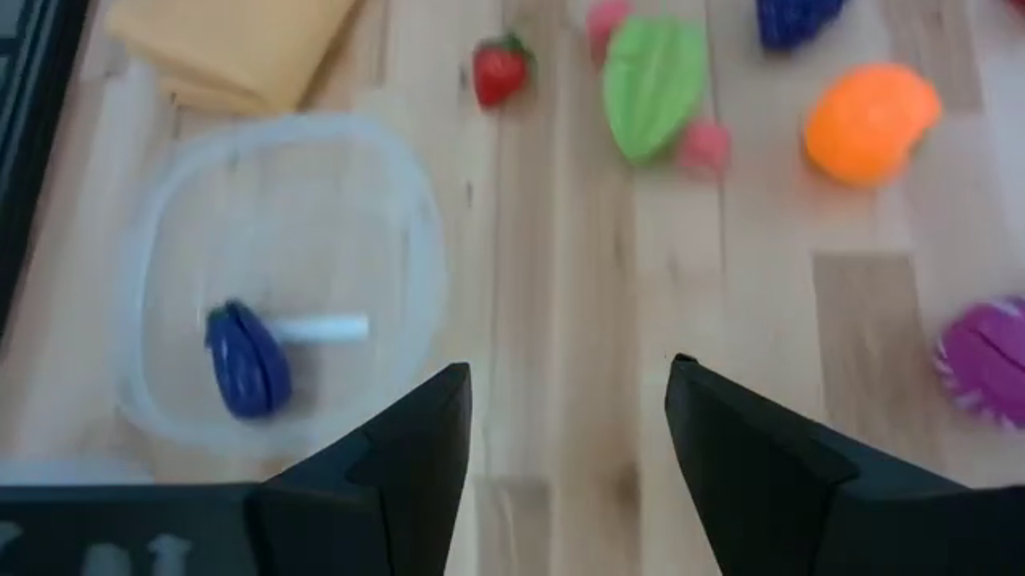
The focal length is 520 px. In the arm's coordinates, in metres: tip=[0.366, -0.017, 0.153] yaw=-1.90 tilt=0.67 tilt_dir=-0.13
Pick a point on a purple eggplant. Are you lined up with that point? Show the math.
Purple eggplant: pixel (250, 362)
Where the gripper would land, going straight down: (587, 426)
Gap right in the picture ≈ -0.166 m
Gap up in the picture ≈ 0.030 m
Picture right, in the arm's axes = (cos(yaw), sin(yaw)) = (cos(-1.90), sin(-1.90)) = (-0.323, -0.946)
Picture up, in the arm's axes = (-sin(yaw), cos(yaw)) = (0.946, -0.323)
Move = gap right * picture right + gap up * picture up = -0.166 * (-0.323, -0.946) + 0.030 * (0.946, -0.323) = (0.082, 0.147) m
New position = tip + move = (0.366, -0.017) + (0.082, 0.147) = (0.448, 0.130) m
Length of the move = sqrt(0.082^2 + 0.147^2) = 0.168 m
Lined up (within 0.02 m)? 0.168 >= 0.02, so no
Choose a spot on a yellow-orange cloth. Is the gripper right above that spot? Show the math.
Yellow-orange cloth: pixel (233, 50)
Where the gripper would land, going straight down: (587, 426)
Gap right in the picture ≈ -0.201 m
Gap up in the picture ≈ 0.216 m
Picture right, in the arm's axes = (cos(yaw), sin(yaw)) = (cos(-1.90), sin(-1.90)) = (-0.323, -0.946)
Picture up, in the arm's axes = (-sin(yaw), cos(yaw)) = (0.946, -0.323)
Move = gap right * picture right + gap up * picture up = -0.201 * (-0.323, -0.946) + 0.216 * (0.946, -0.323) = (0.269, 0.120) m
New position = tip + move = (0.366, -0.017) + (0.269, 0.120) = (0.635, 0.103) m
Length of the move = sqrt(0.269^2 + 0.120^2) = 0.295 m
Lined up (within 0.02 m)? 0.295 >= 0.02, so no
